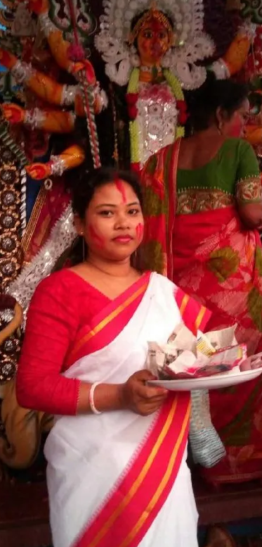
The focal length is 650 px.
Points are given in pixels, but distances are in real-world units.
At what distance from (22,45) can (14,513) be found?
73.7 inches

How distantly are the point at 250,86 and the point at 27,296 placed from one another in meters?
1.34

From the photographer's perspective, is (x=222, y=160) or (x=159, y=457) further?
(x=222, y=160)

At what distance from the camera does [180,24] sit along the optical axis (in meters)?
2.79

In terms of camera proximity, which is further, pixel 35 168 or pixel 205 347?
pixel 35 168

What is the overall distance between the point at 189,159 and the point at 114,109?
50 centimetres

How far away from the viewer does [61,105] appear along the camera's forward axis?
2723 millimetres

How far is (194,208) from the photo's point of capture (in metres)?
2.52

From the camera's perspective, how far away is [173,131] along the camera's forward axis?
2792mm

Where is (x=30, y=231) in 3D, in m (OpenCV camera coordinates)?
(-0.43, -0.18, 2.79)

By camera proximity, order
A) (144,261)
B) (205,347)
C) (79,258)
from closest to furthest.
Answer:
(205,347)
(144,261)
(79,258)

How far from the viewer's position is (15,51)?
2780 millimetres

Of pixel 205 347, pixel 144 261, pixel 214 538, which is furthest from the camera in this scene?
pixel 214 538

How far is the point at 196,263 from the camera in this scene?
8.24ft

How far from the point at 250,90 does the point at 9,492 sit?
1962 mm

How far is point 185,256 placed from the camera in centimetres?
254

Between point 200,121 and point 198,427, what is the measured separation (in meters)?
1.21

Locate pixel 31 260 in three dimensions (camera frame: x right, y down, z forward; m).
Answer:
(-0.42, -0.05, 2.74)

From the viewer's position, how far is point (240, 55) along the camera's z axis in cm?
279

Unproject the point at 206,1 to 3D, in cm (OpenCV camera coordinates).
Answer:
(34, -121, 290)

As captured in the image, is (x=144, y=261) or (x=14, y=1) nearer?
(x=144, y=261)

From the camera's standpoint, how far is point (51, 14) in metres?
2.66

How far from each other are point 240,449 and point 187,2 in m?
1.84
